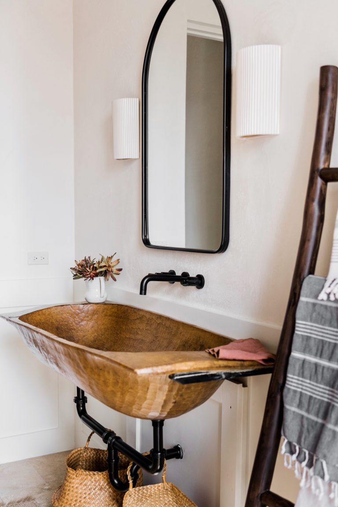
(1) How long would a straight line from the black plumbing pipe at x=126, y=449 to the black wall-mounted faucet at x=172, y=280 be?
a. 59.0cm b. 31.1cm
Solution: a. 59.0cm
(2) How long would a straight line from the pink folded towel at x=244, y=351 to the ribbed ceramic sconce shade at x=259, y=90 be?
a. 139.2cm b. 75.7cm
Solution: b. 75.7cm
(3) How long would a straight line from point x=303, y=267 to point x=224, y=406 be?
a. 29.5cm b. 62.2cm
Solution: b. 62.2cm
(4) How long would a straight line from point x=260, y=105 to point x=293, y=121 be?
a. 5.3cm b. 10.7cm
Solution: b. 10.7cm
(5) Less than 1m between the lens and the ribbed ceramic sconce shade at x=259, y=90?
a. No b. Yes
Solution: a. No
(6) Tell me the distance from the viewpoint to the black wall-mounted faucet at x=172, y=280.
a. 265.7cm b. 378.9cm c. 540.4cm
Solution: a. 265.7cm
